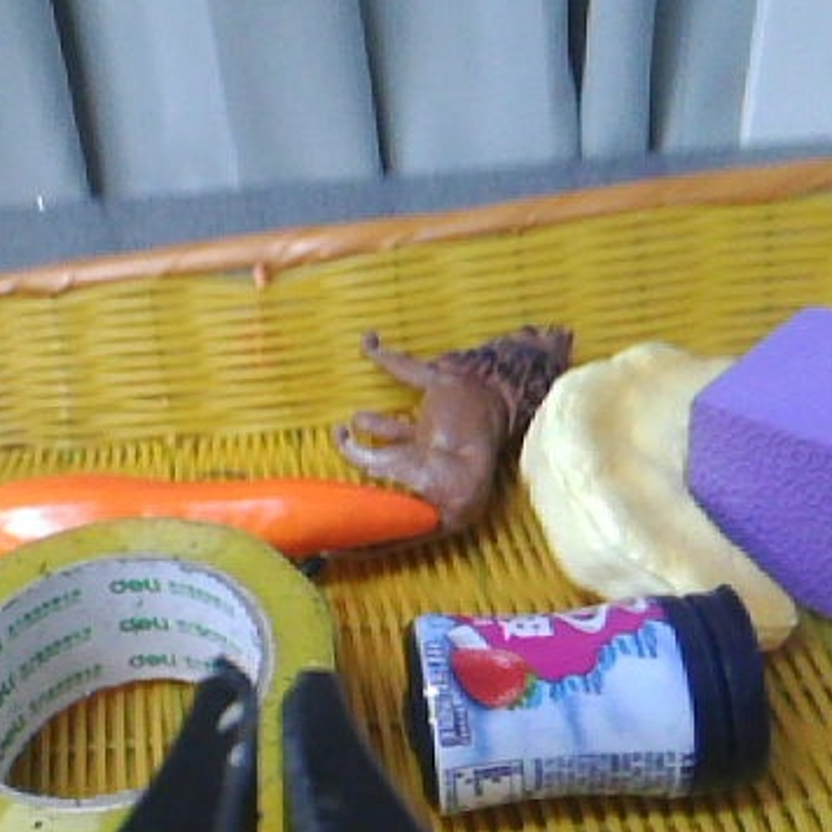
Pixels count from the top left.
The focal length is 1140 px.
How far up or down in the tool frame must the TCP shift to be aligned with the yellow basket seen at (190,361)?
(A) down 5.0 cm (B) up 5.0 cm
(A)
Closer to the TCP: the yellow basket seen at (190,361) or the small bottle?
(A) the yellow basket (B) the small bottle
(B)
